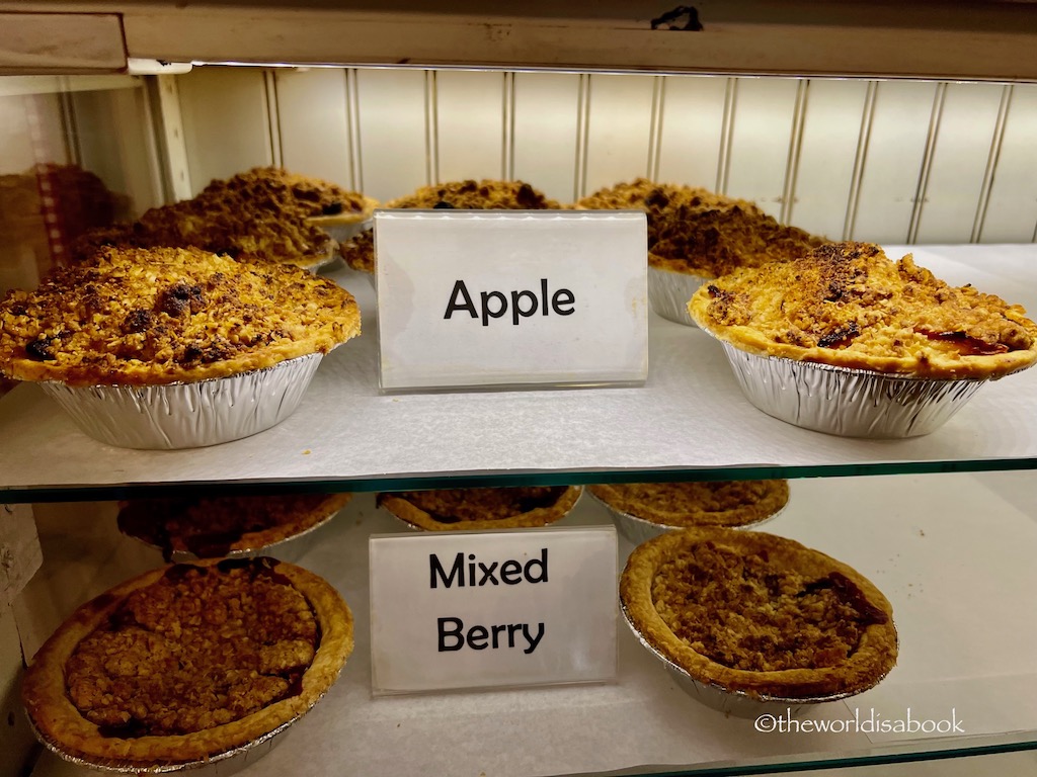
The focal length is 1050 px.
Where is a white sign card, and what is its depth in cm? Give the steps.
Position in the image: (511, 298)
Endpoints: (379, 298), (646, 296)
Size in the image = sqrt((646 - 379)^2 + (298 - 296)^2) = 267 px
Real size: about 10.9 cm
Depth = focal length * real size / size in the image = 1050 * 10.9 / 267 = 42.9 cm
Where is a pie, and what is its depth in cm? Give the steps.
Position in the image: (186, 664)
Endpoints: (28, 710), (348, 614)
Size in the image = sqrt((348 - 28)^2 + (710 - 614)^2) = 334 px
Real size: about 14.0 cm
Depth = focal length * real size / size in the image = 1050 * 14.0 / 334 = 44.0 cm
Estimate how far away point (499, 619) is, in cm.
44.9
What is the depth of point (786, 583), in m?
0.497
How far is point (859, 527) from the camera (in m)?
0.573
